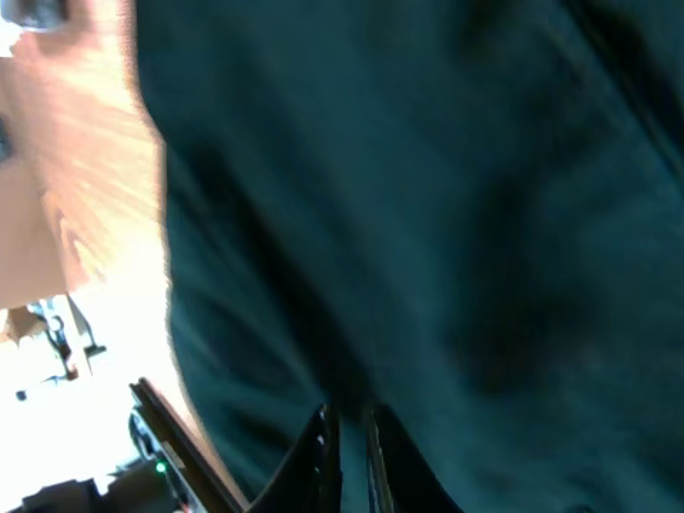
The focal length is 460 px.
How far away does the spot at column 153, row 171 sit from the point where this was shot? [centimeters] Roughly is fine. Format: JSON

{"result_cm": 34}

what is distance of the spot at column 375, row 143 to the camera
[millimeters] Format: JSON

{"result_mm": 153}

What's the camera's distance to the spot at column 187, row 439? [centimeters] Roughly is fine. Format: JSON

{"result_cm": 50}

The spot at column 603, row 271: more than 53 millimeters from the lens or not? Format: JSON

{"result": true}

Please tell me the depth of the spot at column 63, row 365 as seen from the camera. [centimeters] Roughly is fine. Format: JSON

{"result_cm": 205}

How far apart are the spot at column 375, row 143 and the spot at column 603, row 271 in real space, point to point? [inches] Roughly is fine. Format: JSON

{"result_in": 3}

